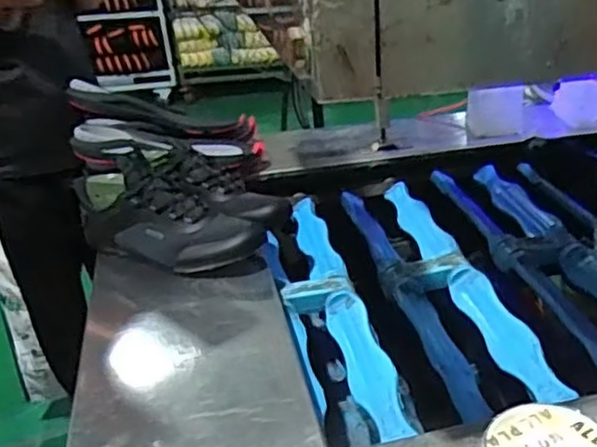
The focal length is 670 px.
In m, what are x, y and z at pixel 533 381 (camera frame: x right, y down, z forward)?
(0.284, 0.190, 0.762)

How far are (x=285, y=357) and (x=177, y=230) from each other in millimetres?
308

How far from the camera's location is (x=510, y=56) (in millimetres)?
465

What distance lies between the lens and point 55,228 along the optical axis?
154.0cm

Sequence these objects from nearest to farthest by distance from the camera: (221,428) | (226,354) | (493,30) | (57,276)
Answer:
(493,30)
(221,428)
(226,354)
(57,276)

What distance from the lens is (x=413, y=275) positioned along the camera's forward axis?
1.016 m

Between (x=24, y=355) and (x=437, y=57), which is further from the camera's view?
(x=24, y=355)

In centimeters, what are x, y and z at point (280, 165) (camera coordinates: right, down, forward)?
(-2.9, -11.5, 143.9)

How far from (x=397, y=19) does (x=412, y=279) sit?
608 millimetres

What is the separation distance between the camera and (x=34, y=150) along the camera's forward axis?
4.875 ft

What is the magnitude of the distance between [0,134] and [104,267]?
0.526 meters

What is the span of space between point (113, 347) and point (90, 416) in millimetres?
133

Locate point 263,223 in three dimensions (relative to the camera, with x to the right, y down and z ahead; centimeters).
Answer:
(-4.6, 0.4, 100.9)

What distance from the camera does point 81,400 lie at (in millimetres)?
756

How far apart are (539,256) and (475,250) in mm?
307

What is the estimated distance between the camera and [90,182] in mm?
1094

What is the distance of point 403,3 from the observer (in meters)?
0.448

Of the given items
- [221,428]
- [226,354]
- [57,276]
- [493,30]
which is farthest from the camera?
[57,276]

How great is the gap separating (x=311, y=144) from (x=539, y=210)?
0.548 metres

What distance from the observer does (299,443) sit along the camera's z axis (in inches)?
24.98

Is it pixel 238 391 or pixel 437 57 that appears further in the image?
pixel 238 391

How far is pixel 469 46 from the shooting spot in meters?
0.460

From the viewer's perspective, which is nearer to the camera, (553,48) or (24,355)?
(553,48)
